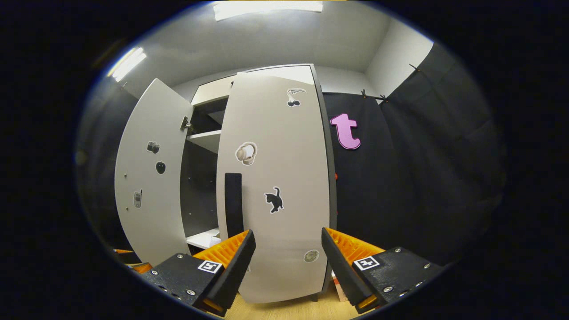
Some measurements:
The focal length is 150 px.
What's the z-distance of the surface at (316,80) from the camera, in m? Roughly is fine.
0.45 metres

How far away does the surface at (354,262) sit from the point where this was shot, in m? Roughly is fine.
0.06 metres

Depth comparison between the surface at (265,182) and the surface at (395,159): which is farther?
The surface at (395,159)

